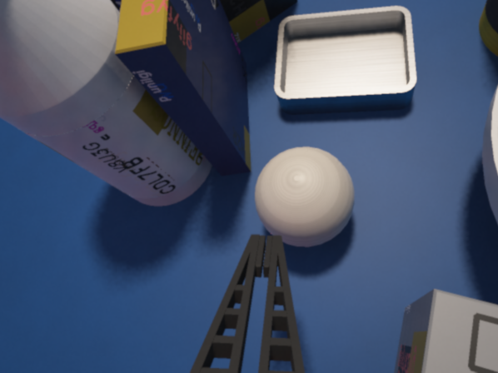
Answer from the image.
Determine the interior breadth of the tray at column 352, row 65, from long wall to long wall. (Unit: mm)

About 58 millimetres

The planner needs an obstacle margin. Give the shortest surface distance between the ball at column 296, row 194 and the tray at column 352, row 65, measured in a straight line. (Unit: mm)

About 39 millimetres

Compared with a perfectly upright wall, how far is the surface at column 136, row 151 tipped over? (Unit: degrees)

About 0°

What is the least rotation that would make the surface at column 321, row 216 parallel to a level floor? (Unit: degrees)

About 49°

